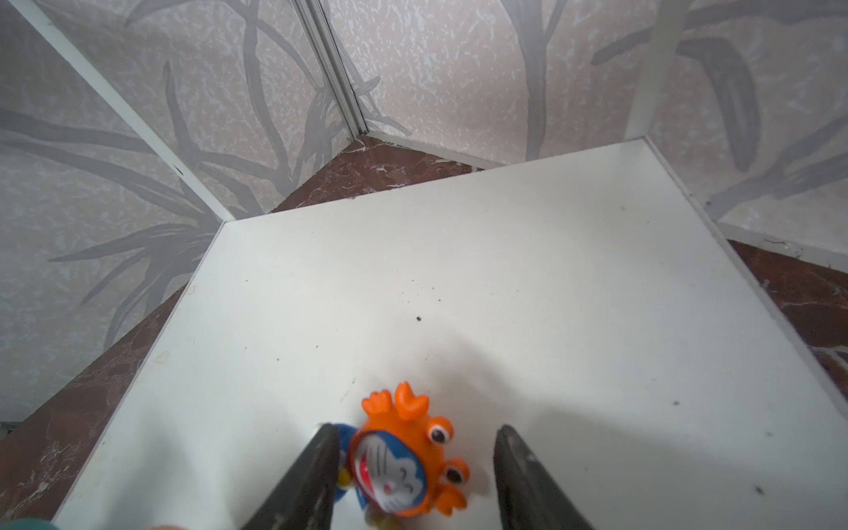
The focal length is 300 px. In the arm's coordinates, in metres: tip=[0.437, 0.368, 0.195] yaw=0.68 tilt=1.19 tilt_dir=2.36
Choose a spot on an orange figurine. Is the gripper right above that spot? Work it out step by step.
Orange figurine: pixel (403, 463)
Where the gripper would land: (409, 437)
Gap right in the image ~ 0.002 m
Gap up in the image ~ -0.008 m
Image right, in the arm's axes = (cos(yaw), sin(yaw)) = (cos(0.68), sin(0.68)) = (0.778, 0.629)
Image up, in the arm's axes = (-sin(yaw), cos(yaw)) = (-0.629, 0.778)
Move = gap right * image right + gap up * image up = 0.002 * (0.778, 0.629) + (-0.008) * (-0.629, 0.778) = (0.007, -0.005) m
Target = tip + move = (0.437, 0.368) + (0.007, -0.005) = (0.444, 0.363) m
Length of the move = sqrt(0.007**2 + (-0.005)**2) = 0.009 m
Lined up (within 0.02 m)? 0.009 < 0.02, so yes
